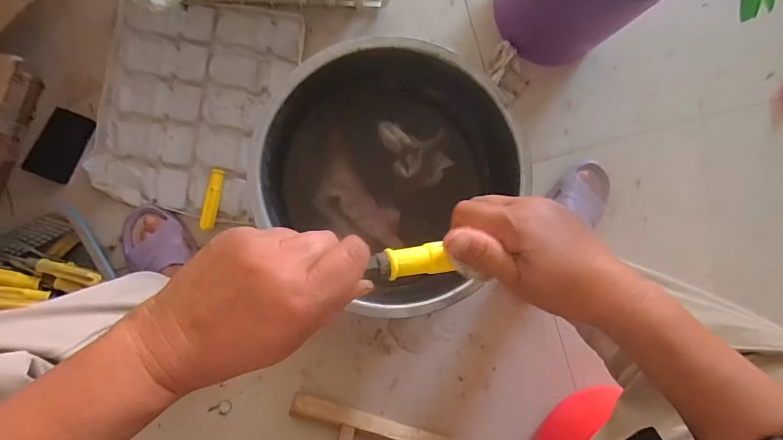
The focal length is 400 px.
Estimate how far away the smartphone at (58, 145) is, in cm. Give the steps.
Edge pixels: (76, 113), (42, 177)
Real size across the line of sight ≈ 11.5 cm
Size in pixels = √((76 − 42)² + (177 − 113)²) = 72 px
Distance from the camera = focal length × real size ÷ size in pixels = 400 × 11.5 ÷ 72 = 63.9 cm
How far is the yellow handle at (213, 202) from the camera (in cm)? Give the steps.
Edge pixels: (218, 168), (205, 230)
Real size across the line of sight ≈ 10.1 cm
Size in pixels = √((218 − 205)² + (230 − 168)²) = 63 px
Distance from the camera = focal length × real size ÷ size in pixels = 400 × 10.1 ÷ 63 = 64.1 cm
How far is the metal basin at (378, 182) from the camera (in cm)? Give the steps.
Edge pixels: (248, 177), (531, 177)
Real size across the line of sight ≈ 43.6 cm
Size in pixels = 531 − 248 = 283 px
Distance from the camera = focal length × real size ÷ size in pixels = 400 × 43.6 ÷ 283 = 61.6 cm
